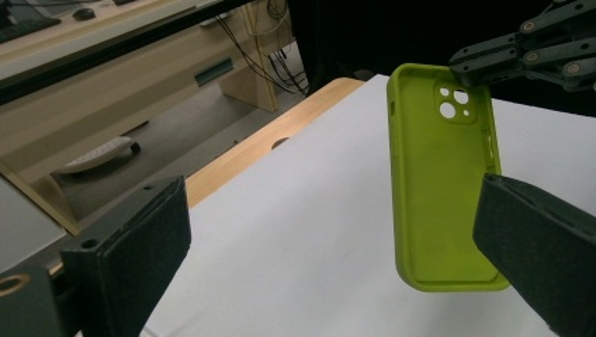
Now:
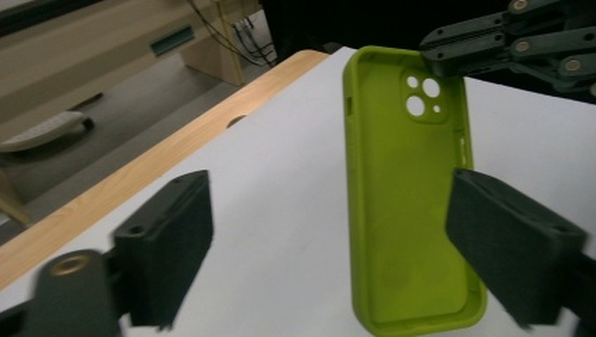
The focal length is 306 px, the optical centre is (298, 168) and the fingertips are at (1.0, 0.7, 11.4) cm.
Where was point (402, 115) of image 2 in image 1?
[436, 117]
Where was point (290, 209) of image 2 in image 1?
[333, 220]
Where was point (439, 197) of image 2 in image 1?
[470, 182]
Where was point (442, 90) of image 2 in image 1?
[470, 98]
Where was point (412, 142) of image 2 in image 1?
[445, 138]
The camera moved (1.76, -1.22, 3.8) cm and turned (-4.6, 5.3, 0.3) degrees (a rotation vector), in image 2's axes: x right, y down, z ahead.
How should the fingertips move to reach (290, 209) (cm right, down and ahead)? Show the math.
In image 1: (333, 220)
Lens distortion: small
Corrected for the turn = (333, 220) rotated by (4.6, -5.3, -0.3) degrees = (305, 195)
Disparity in x = 305 − 290 = 15 px
Pixels from centre = 305 − 298 = 7 px
Depth = (focal length × move right − pixels from centre × move ahead) ÷ disparity = (306 × 1.76 − 7 × 3.8) ÷ 15 = (538.56 − 26.6) ÷ 15 = 511.96 ÷ 15 = 34.1 cm
Right of the camera ≈ -1.0 cm
Down from the camera ≈ 4.7 cm
From the fingertips = (right, down, depth) − fingertips = (-1.0, 4.7, 34.1) − (1.0, 0.7, 11.4) = (-2.0, 4.0, 22.7) cm
Is that point where the fingertips would close? no
